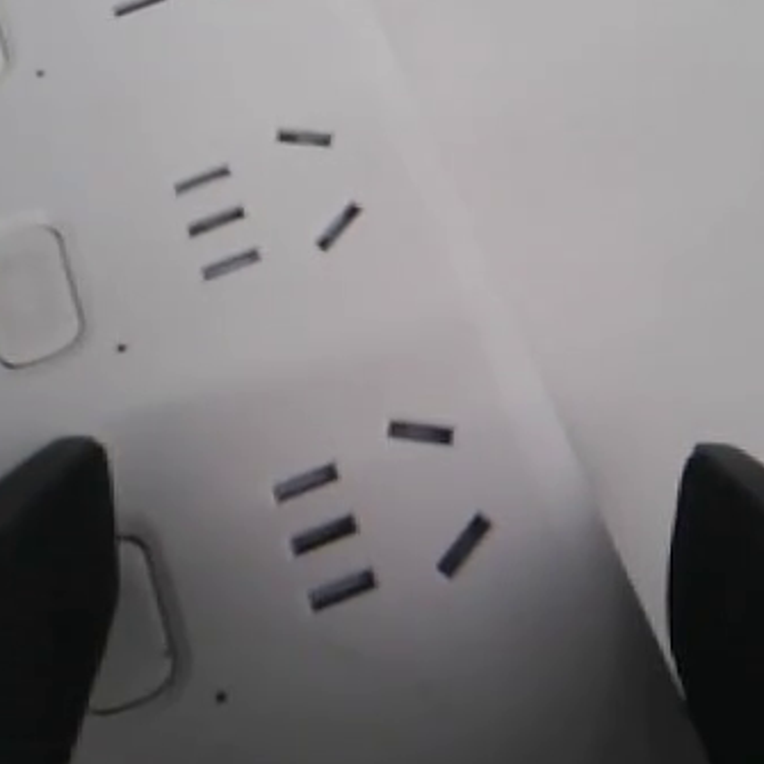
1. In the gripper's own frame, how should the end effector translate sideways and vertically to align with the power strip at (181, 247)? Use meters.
Go 0.025 meters to the left and 0.028 meters up.
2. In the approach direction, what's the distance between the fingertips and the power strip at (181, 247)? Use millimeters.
I'd say 28 millimeters.
